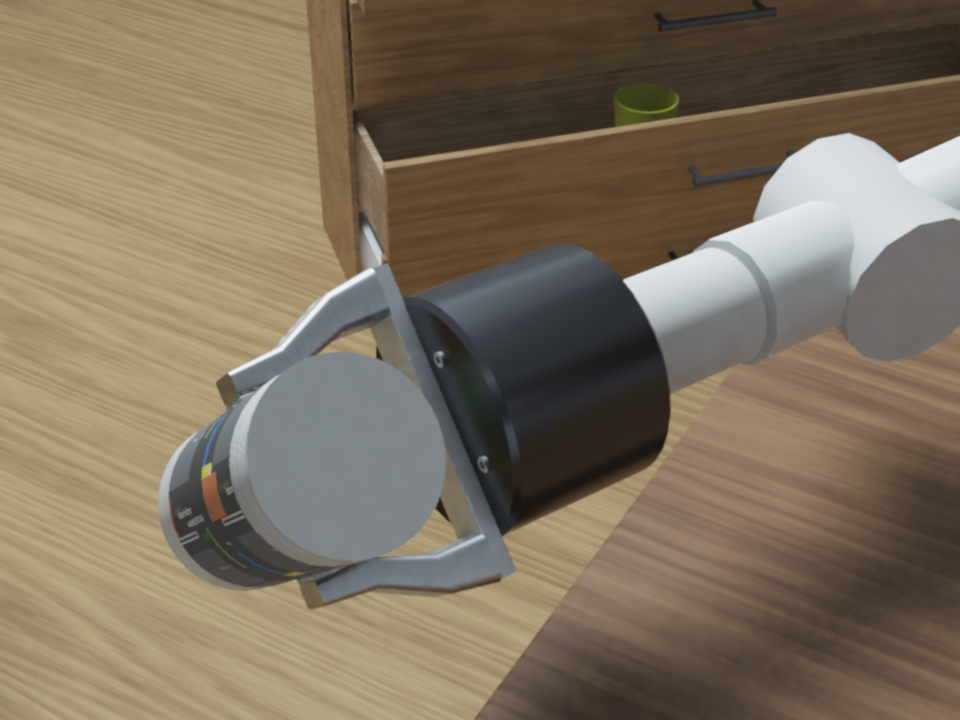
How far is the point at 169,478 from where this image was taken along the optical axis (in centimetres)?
42.2

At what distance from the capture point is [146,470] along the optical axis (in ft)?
4.980

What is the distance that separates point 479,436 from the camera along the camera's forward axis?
0.428 meters

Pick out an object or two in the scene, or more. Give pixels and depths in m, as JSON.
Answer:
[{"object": "bottle", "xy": [305, 475], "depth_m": 0.352}]

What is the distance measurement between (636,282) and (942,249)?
0.115m

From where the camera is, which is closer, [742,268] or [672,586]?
[742,268]

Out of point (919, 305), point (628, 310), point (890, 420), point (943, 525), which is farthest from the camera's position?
point (890, 420)

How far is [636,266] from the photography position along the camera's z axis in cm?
172.2

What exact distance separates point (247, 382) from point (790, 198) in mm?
228

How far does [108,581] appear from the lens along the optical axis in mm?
1389

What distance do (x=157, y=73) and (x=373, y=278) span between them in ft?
6.379

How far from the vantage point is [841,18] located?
1.716 meters

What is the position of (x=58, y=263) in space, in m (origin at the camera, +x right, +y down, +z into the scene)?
(-0.538, -0.123, 1.835)

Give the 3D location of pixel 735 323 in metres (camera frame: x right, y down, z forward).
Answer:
(0.085, -0.012, 0.479)

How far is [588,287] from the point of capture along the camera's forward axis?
0.439m

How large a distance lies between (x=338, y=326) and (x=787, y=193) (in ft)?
0.646

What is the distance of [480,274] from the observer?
1.468 feet

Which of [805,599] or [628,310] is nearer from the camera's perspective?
[628,310]
